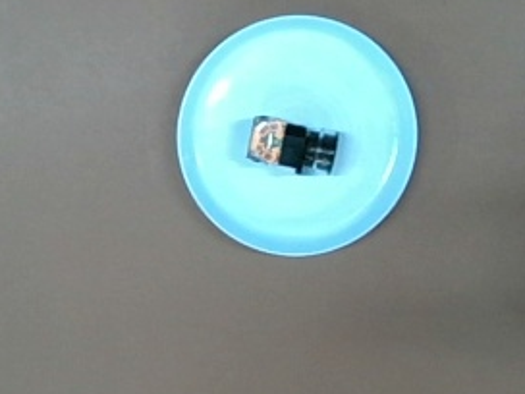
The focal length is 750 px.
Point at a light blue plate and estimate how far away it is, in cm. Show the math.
Location: (315, 74)
Endpoints: (178, 136), (417, 136)
Apparent size = 417 − 178 = 239 px
Actual size ≈ 18.6 cm
Distance from the camera = focal length × actual size / apparent size = 750 × 18.6 / 239 = 58.4 cm
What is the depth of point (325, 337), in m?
0.623
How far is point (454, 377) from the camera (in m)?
0.621
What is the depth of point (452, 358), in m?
0.618
